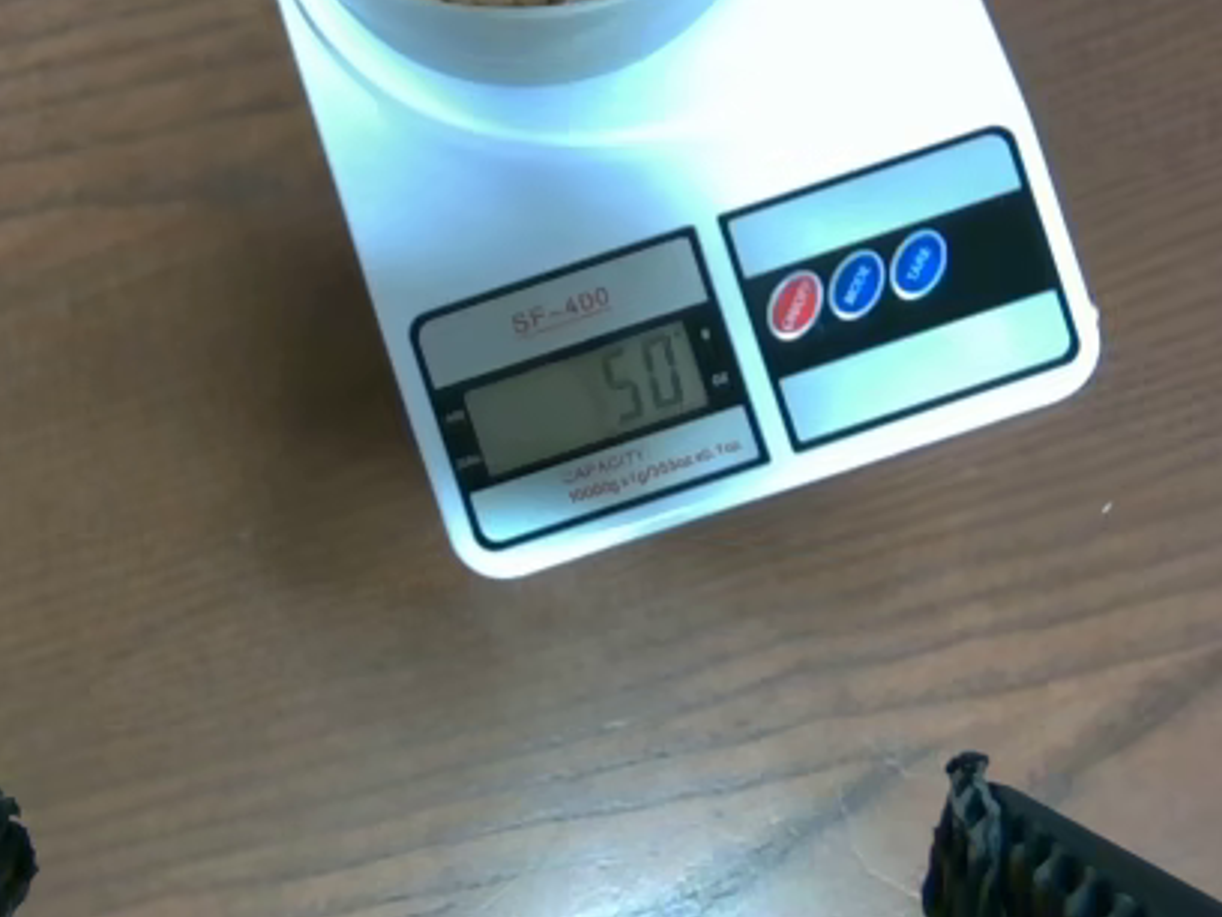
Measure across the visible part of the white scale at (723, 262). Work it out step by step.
Actual span ≈ 15.0 cm
Edge pixels: (367, 277), (1010, 74)
Span in pixels = sqrt((1010 - 367)^2 + (277 - 74)^2) = 674 px
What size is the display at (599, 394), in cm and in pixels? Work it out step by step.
Actual span ≈ 5.1 cm
Edge pixels: (478, 435), (694, 363)
Span in pixels = sqrt((694 - 478)^2 + (435 - 363)^2) = 228 px
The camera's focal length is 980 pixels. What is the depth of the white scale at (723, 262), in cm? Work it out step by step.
Depth = focal length * actual span / span in pixels = 980 * 15.0 / 674 = 21.8 cm
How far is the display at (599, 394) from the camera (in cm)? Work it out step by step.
Depth = focal length * actual span / span in pixels = 980 * 5.1 / 228 = 21.9 cm
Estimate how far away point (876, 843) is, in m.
0.220
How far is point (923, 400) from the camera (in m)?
0.215
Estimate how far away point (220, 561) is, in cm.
23.7
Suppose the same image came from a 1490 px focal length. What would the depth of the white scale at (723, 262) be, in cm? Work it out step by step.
Depth = focal length * actual span / span in pixels = 1490 * 15.0 / 674 = 33.2 cm
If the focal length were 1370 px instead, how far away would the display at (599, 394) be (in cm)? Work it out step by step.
Depth = focal length * actual span / span in pixels = 1370 * 5.1 / 228 = 30.6 cm
